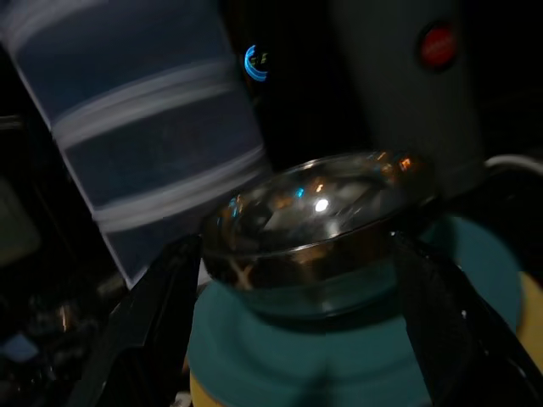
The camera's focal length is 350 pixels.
(1) In terms of depth, which comes first from the camera: the spot at pixel x=509, y=307 or the spot at pixel x=172, y=32?
Solution: spot at pixel x=509, y=307
(2) Tell me the distance from the viewpoint to the spot at pixel x=293, y=277. In mm, please. Number only.
Solution: 178
(3) How much distance separates the camera from the spot at pixel x=164, y=105? In mm, please. Number only.
Solution: 357
(4) Hey, which is nearer the camera, the spot at pixel x=288, y=329 or the spot at pixel x=111, y=224?
Solution: spot at pixel x=288, y=329
(5) Could you estimate how far the spot at pixel x=328, y=289 is from the camera? In mm, please. Number only.
Solution: 181
